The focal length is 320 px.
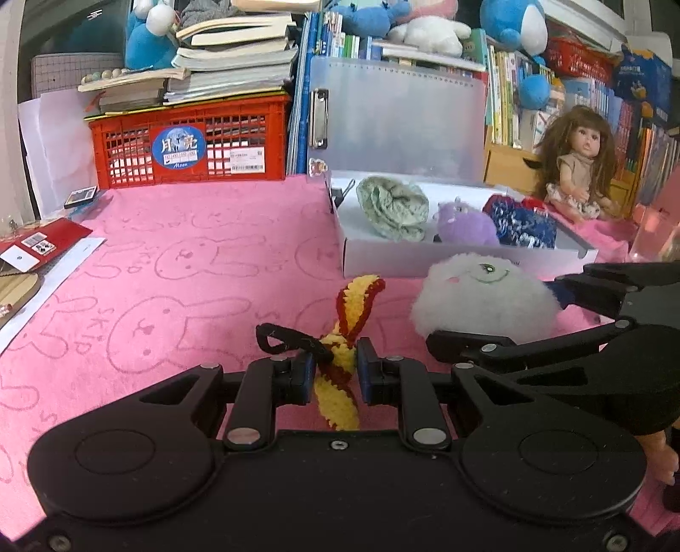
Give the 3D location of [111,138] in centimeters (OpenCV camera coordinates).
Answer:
(-42.1, -24.0, 44.1)

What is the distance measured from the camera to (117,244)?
0.295m

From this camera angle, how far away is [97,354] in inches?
6.47

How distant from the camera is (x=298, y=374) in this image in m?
0.101

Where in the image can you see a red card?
(43,246)

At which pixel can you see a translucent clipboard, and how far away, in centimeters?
(400, 119), 49.6 centimeters

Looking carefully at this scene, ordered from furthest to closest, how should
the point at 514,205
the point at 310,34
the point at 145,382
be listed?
1. the point at 310,34
2. the point at 514,205
3. the point at 145,382

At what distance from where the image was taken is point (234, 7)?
37.6 centimetres

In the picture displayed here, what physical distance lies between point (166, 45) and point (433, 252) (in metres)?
0.574

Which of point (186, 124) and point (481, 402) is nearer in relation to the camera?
point (481, 402)

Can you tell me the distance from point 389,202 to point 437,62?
36.5 centimetres

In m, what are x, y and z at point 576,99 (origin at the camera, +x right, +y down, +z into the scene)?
(0.534, -0.377, 0.484)

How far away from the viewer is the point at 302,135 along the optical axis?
0.502 meters

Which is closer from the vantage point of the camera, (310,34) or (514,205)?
(514,205)

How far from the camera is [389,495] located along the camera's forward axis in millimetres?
44

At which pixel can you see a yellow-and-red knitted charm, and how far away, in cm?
(347,340), 14.2 cm

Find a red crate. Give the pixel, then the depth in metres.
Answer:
(187, 140), 0.469 metres

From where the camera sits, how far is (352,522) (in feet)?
0.125

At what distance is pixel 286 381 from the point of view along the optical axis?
0.096 meters

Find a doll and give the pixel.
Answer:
(580,161)

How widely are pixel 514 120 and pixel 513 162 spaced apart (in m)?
0.118

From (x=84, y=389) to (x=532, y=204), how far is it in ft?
1.595
